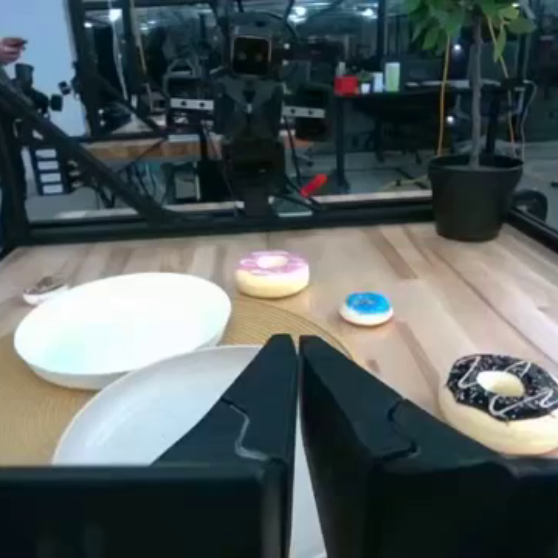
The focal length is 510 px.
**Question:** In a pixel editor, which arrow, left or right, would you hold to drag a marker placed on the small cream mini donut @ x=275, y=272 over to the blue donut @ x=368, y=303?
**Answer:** right

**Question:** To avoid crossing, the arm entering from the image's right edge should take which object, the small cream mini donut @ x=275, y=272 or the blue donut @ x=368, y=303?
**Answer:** the blue donut

